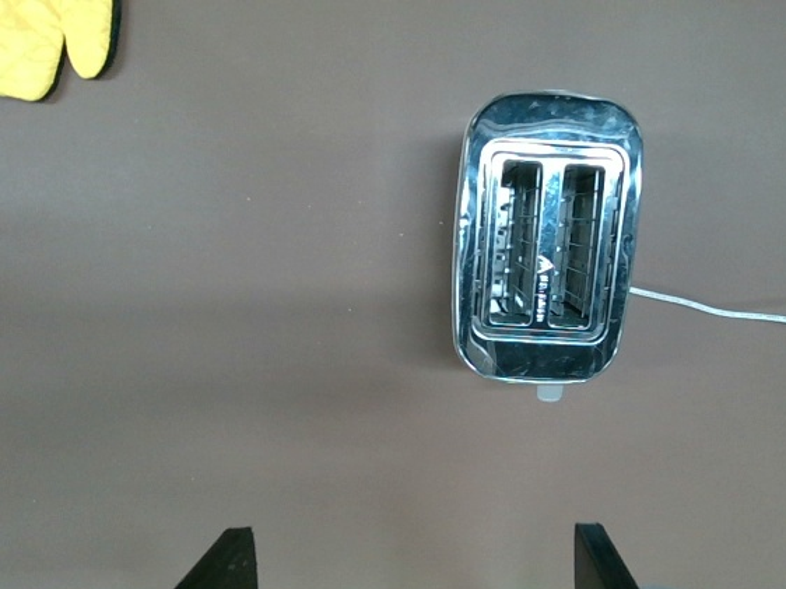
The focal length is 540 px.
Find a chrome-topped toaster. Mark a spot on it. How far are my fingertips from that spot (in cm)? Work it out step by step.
Where the fingertips would meet: at (415, 535), depth ≈ 16.4 cm
Chrome-topped toaster: at (548, 238), depth ≈ 45.7 cm
Forward = object depth - fingertip depth = 45.7 - 16.4 = 29.3 cm
Right of the fingertips ≈ 9.3 cm
Down from the fingertips ≈ -14.4 cm
Straight-line distance = √(forward² + right² + down²) = √(29.3² + 9.3² + (-14.4)²) = 33.9 cm
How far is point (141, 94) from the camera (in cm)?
60.3
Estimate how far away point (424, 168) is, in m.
0.620
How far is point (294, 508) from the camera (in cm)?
71.5
